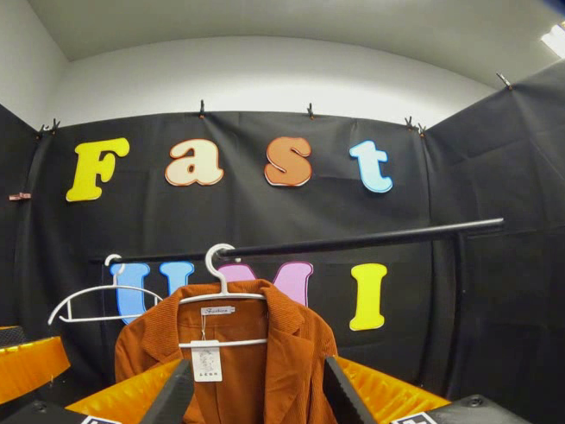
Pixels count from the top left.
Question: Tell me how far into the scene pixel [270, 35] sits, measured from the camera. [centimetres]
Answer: Maybe 197.6cm.

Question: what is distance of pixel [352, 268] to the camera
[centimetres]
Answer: The depth is 102.3cm.

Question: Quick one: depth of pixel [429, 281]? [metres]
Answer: Estimated at 1.066m.

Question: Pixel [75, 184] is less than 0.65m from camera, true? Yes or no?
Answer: No

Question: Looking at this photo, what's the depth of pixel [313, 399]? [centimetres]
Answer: Estimated at 40.5cm.

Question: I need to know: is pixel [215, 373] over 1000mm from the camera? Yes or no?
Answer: No

